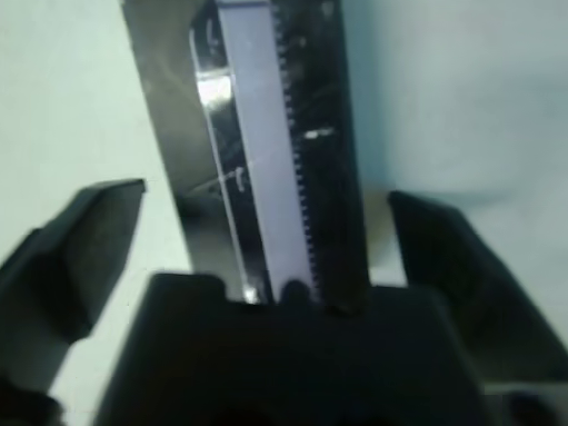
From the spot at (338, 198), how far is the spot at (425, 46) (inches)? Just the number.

2.1

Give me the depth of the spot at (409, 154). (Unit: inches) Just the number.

4.4

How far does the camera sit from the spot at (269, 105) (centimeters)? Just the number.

8.6

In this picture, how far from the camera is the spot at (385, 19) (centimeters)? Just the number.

9.8

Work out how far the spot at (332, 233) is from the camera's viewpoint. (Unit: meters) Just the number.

0.096

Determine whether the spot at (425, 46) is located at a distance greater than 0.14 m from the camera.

No.

